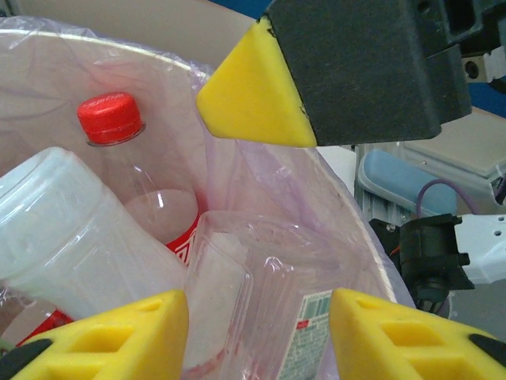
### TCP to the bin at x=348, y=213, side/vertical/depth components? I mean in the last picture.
0.040 m to the right, then 0.002 m up, then 0.052 m forward

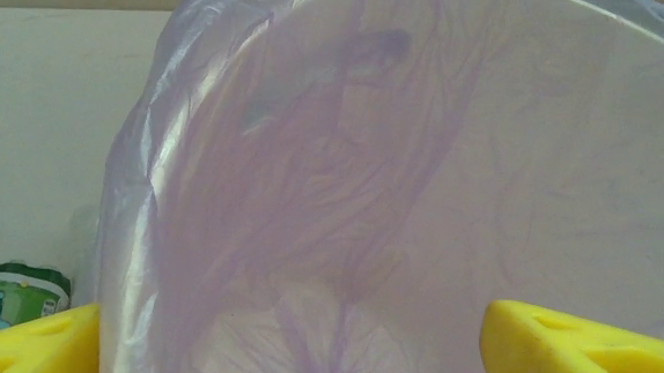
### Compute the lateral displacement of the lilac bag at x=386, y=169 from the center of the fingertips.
0.045 m to the right

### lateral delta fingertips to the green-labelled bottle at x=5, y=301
0.179 m to the left

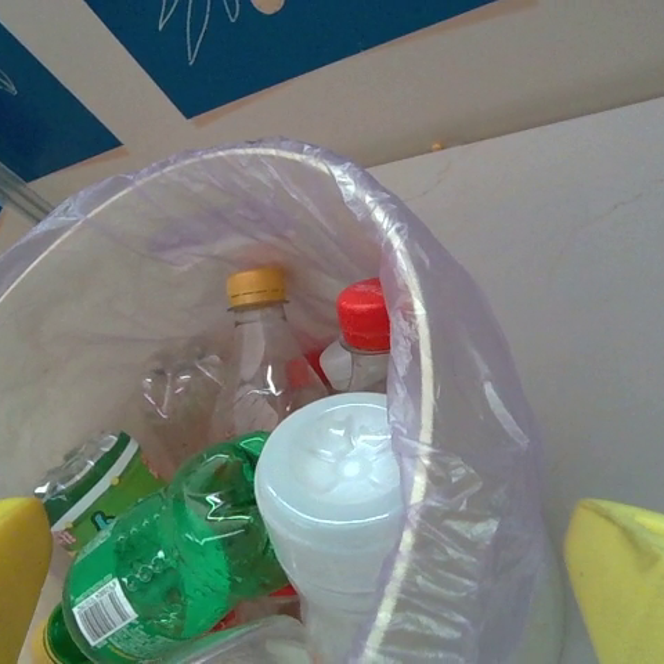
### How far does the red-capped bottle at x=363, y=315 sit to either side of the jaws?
0.020 m to the right

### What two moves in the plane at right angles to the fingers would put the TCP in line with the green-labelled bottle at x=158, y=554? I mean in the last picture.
0.056 m to the left, then 0.096 m down

